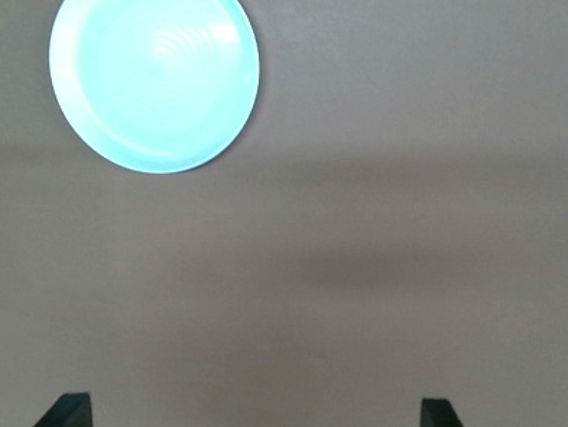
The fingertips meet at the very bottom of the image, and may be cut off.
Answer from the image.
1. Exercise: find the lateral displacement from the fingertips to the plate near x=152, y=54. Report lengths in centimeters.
Left by 11.4 cm.
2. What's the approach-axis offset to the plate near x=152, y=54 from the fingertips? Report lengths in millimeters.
Around 349 mm.
